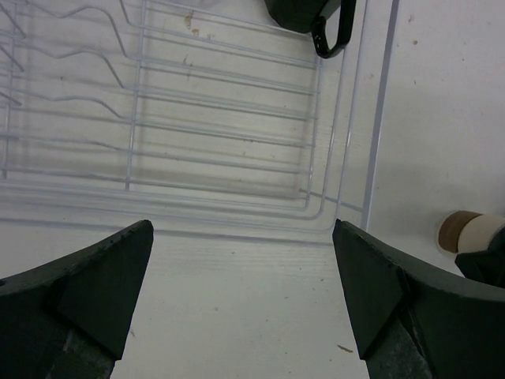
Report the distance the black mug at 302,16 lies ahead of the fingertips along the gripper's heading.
0.250 m

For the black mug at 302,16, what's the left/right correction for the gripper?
0.055 m right

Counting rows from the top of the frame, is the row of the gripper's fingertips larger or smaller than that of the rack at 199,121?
Larger

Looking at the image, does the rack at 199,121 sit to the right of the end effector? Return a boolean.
False

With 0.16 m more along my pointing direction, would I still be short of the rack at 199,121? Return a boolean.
True

